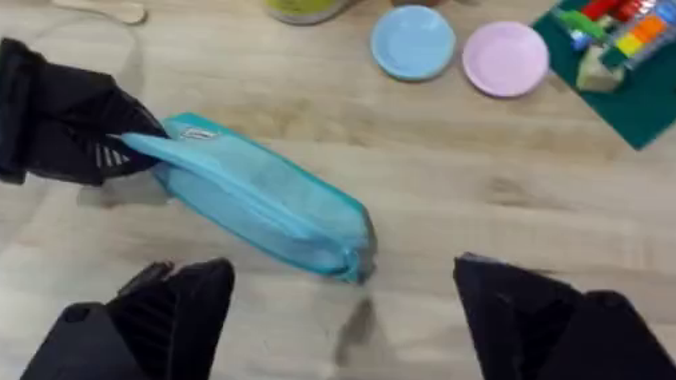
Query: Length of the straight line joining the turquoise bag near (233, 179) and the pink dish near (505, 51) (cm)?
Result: 29 cm.
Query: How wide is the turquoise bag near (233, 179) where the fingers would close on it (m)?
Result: 0.08 m.
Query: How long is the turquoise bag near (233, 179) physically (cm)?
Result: 21 cm.
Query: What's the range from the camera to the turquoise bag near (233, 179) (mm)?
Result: 380 mm.
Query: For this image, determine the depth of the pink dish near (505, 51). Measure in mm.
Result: 474 mm.
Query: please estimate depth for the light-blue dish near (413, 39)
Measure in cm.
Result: 48 cm.
